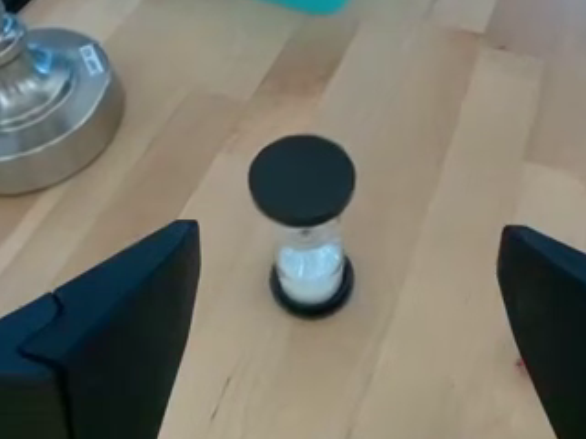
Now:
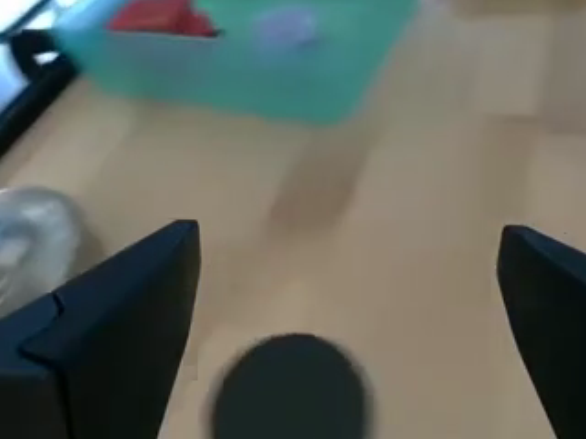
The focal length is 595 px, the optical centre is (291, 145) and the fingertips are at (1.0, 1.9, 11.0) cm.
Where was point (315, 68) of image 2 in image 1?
out of view
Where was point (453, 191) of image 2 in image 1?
[413, 83]
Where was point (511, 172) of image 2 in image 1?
[459, 76]
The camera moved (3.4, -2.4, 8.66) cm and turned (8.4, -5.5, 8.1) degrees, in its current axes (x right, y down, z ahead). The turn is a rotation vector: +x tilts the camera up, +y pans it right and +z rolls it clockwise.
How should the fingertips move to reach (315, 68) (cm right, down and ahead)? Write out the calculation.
In image 1: out of view, so can't triangulate
Depth ≈ 36.9 cm
Right of the camera = (x − centre x) × depth ÷ focal length = (315 − 291) × 36.9 ÷ 595 = 1.5 cm
Down from the camera = (y − centre y) × depth ÷ focal length = (68 − 145) × 36.9 ÷ 595 = -4.8 cm
From the fingertips = (right, down, depth) − fingertips = (1.5, -4.8, 36.9) − (1.0, 1.9, 11.0) = (0.5, -6.7, 25.9) cm
Between the fingers? no
